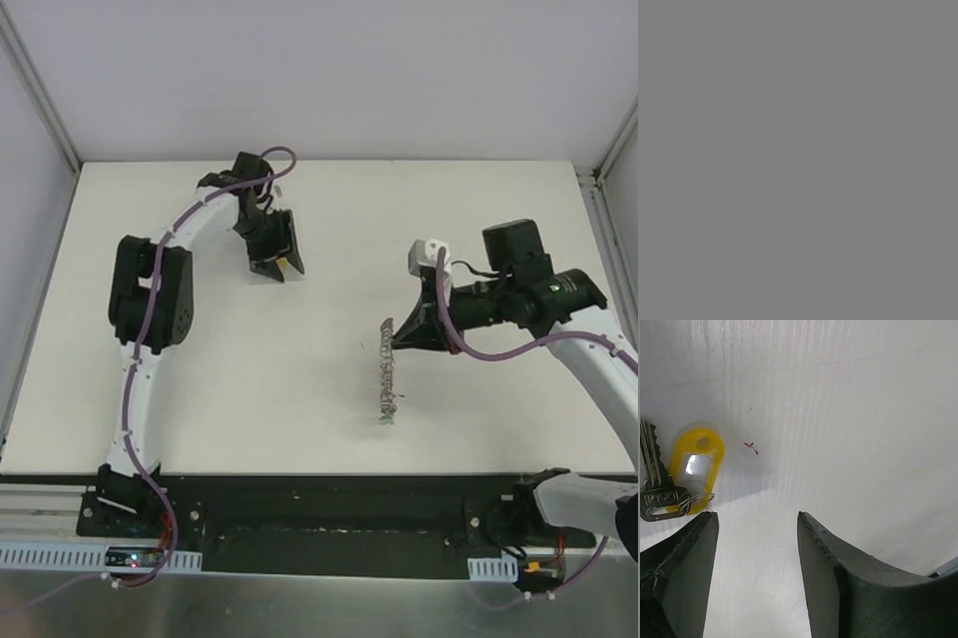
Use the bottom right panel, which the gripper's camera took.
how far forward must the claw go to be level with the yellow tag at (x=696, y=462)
1.1 centimeters or so.
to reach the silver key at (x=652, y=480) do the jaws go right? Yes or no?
No
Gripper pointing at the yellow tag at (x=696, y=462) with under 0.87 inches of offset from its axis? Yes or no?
No
